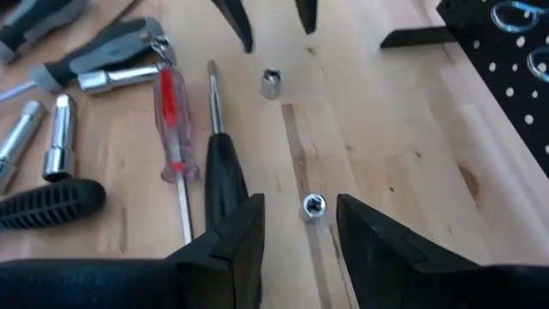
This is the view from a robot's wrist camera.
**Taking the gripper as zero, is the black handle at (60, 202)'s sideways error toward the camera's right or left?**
Left.

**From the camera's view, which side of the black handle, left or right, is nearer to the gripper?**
Right.

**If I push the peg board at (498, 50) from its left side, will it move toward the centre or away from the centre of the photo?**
Away from the centre.

